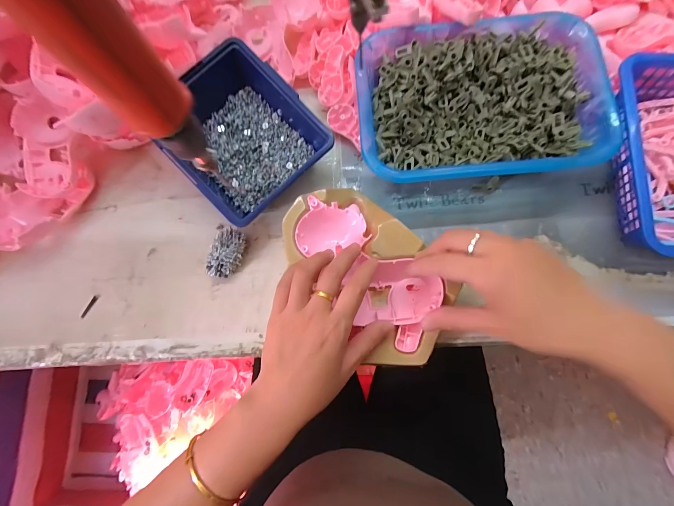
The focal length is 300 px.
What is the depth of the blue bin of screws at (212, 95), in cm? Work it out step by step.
Edge pixels: (181, 75), (286, 189)
True size ≈ 17.7 cm
Size in pixels = √((286 − 181)² + (189 − 75)²) = 155 px
Depth = focal length × true size / size in pixels = 300 × 17.7 / 155 = 34.3 cm
